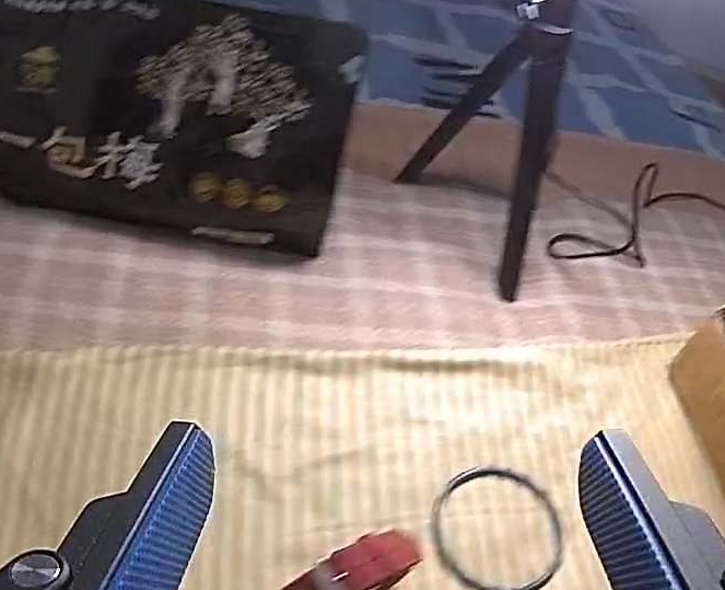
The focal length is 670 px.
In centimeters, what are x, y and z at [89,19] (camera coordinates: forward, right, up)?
(33.4, -15.5, 15.2)

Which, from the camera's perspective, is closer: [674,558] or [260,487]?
[674,558]

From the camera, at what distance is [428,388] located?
14.46 inches

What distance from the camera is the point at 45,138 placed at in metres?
0.36

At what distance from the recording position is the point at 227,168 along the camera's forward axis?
14.81 inches

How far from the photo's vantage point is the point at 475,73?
693 mm

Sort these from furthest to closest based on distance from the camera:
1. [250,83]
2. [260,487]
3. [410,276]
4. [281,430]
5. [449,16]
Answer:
1. [449,16]
2. [410,276]
3. [250,83]
4. [281,430]
5. [260,487]

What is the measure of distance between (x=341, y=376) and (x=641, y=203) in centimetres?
34.4

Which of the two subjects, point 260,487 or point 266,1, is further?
point 266,1

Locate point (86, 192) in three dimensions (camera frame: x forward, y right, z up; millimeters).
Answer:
(384, -168, 61)

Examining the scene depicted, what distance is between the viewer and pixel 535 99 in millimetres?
390

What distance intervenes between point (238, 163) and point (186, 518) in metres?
0.29

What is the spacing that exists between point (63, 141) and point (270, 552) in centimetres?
25.7

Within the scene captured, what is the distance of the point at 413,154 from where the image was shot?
48.9 cm

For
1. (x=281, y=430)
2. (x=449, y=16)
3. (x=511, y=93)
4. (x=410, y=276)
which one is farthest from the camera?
(x=449, y=16)

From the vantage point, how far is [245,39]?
0.34 meters

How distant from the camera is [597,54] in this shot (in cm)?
83.7

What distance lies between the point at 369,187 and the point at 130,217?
0.575ft

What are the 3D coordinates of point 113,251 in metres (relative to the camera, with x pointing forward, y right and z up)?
(0.386, -0.150, 0.025)

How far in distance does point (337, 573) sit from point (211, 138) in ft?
0.80

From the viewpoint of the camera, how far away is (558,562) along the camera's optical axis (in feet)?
1.01

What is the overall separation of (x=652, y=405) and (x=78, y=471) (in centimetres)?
33.0

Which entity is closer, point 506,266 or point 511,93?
point 506,266
